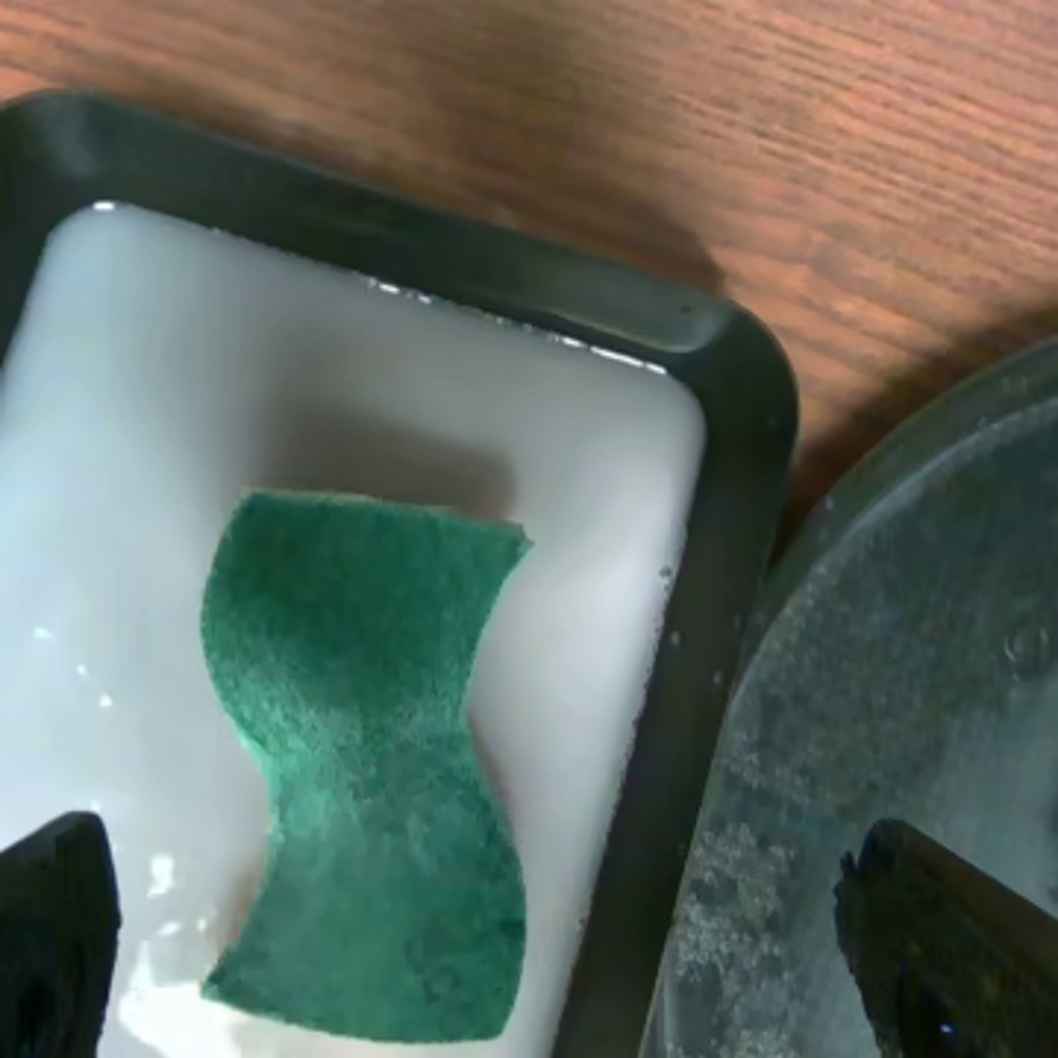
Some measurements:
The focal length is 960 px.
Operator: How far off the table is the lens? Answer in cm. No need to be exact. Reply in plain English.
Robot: It's 24 cm up.
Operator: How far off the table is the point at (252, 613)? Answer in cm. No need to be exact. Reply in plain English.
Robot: Its height is 3 cm.
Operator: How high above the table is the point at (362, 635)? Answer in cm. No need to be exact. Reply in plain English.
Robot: It's 3 cm up.
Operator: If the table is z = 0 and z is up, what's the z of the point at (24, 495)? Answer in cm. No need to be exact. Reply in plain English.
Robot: Its height is 0 cm.
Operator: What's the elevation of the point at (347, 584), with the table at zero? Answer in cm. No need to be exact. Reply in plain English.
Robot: Its height is 3 cm.
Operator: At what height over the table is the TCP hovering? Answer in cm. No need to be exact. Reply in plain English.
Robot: I'd estimate 14 cm.
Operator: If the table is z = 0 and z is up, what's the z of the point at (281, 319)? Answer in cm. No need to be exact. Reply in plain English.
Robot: It's 0 cm up.
